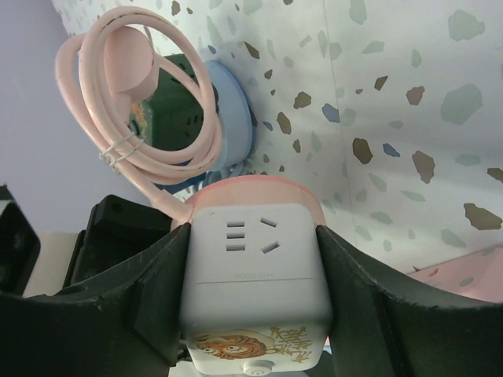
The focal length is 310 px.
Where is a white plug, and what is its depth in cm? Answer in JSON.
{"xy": [255, 313], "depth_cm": 11.3}
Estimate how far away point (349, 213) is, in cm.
24.6
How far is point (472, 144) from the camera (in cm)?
15.3
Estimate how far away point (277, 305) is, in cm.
11.4
